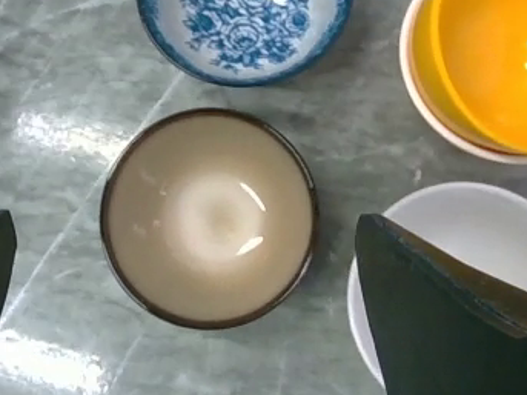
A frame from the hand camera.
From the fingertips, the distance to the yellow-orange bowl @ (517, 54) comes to 10.3 inches.
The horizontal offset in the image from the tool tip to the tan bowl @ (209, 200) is 0.3 inches right.
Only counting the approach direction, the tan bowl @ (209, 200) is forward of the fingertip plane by 5.1 inches.
